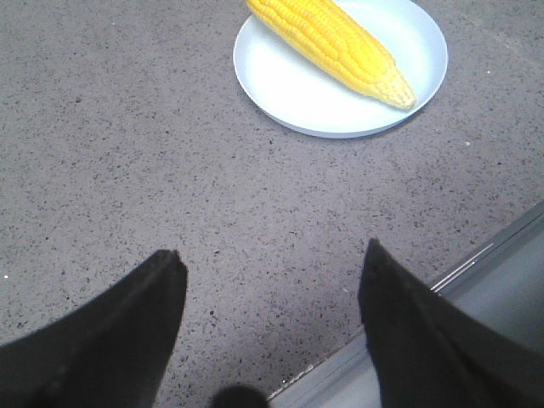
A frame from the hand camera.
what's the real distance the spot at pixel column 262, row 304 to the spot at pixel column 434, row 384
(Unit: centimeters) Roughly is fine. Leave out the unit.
21
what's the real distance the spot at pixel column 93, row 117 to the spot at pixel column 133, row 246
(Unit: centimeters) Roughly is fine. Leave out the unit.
14
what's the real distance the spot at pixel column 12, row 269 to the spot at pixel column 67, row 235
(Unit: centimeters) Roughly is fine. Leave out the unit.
4
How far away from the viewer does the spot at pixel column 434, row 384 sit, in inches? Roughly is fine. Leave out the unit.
3
